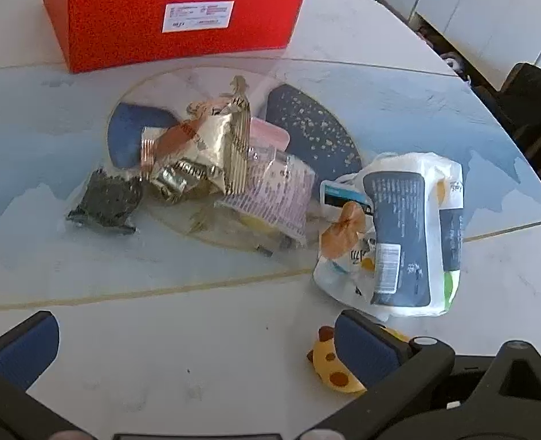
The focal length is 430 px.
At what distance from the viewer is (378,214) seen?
0.913 ft

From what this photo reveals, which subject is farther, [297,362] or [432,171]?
[432,171]

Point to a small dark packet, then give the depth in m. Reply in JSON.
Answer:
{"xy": [105, 201], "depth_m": 0.293}

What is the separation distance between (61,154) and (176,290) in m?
0.160

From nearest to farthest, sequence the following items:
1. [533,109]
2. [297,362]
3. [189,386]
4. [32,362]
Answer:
[32,362] → [189,386] → [297,362] → [533,109]

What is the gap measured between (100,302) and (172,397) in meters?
0.079

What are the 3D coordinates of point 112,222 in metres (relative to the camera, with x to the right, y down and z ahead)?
(-0.112, 0.002, 0.292)

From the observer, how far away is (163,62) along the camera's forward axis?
44.7cm

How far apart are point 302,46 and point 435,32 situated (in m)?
2.449

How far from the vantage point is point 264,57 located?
50.6cm

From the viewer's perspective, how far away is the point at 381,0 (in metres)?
2.800

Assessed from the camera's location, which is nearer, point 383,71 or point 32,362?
point 32,362

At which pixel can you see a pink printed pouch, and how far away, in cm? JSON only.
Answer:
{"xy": [274, 189], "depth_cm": 30.9}

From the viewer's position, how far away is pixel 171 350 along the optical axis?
0.257 m

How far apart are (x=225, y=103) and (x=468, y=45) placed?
7.900 ft

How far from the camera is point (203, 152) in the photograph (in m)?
0.300

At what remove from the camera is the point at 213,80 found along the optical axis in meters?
0.448

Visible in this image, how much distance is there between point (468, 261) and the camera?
382 mm

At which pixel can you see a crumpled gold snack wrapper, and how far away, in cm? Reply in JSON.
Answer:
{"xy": [208, 152], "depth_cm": 30.3}

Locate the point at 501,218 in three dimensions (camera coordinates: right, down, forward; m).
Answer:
(0.265, 0.000, 0.439)

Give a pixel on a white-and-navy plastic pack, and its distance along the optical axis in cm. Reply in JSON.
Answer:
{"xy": [403, 232], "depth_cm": 28.1}
